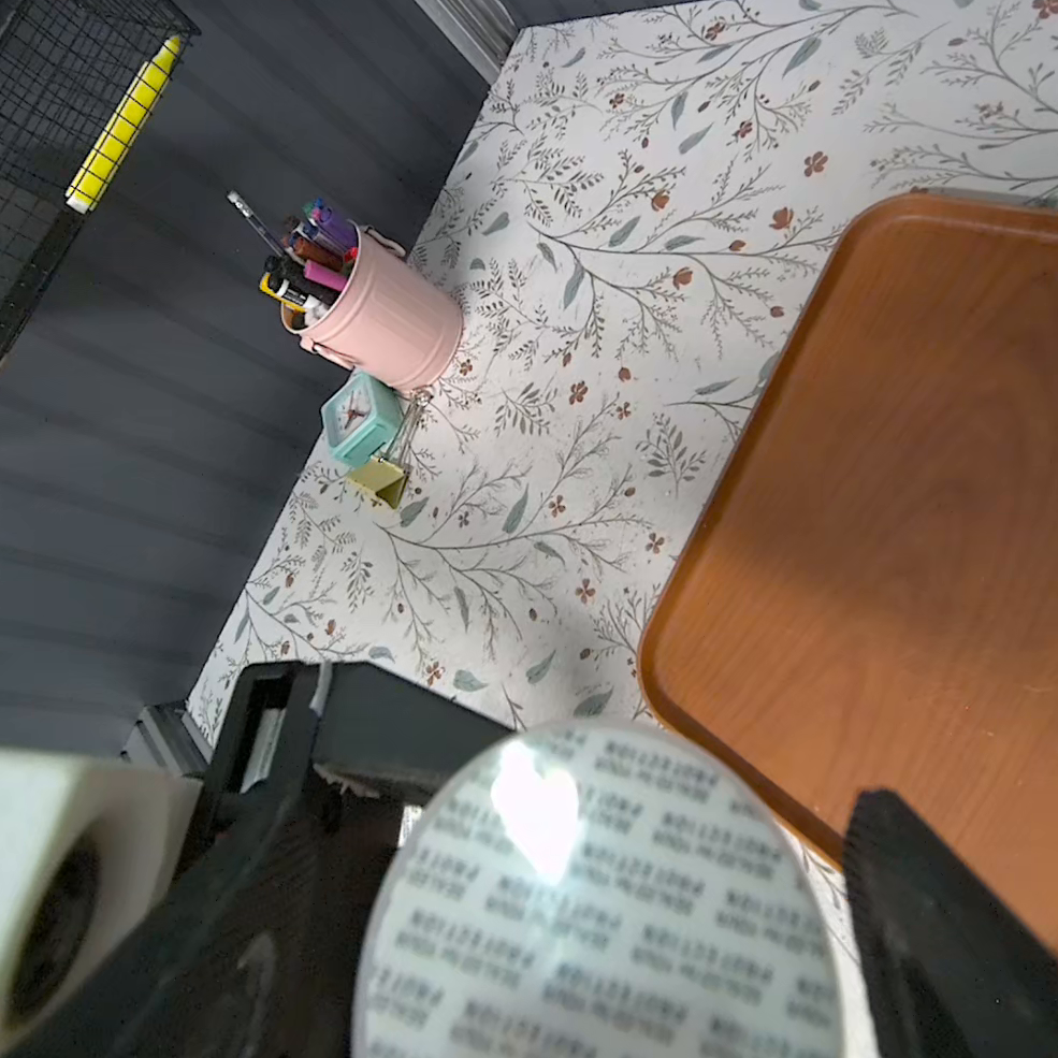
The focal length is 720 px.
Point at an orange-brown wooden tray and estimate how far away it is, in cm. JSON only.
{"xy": [966, 580], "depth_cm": 32.8}
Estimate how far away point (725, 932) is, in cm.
7.9
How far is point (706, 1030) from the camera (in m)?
0.075
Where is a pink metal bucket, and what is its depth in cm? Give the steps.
Position in the image: (386, 330)
Endpoints: (341, 292), (450, 360)
Size in pixels = sqrt((450 - 341)**2 + (360 - 292)**2) = 128 px
Physical size ~ 10.5 cm
Distance = focal length * physical size / size in pixels = 720 * 10.5 / 128 = 59.1 cm
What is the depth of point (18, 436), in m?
0.578
